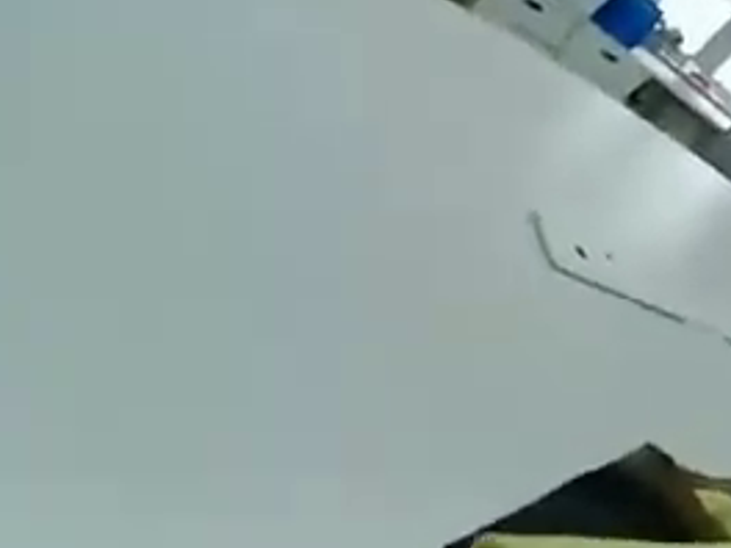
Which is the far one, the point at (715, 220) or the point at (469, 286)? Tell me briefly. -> Looks like the point at (715, 220).
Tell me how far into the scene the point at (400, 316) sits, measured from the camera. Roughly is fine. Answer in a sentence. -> I'd estimate 24 centimeters.
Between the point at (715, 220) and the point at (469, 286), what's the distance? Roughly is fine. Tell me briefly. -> Straight line: 56 centimeters.
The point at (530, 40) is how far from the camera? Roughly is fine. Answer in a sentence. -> I'd say 214 centimeters.
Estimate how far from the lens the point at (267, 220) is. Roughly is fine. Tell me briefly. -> 25 centimeters from the camera.
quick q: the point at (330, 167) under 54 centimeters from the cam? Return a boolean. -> true
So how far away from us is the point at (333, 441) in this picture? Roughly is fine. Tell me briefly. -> Roughly 18 centimeters from the viewpoint.
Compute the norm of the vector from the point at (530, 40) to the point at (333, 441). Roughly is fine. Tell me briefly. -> Just about 227 centimeters.
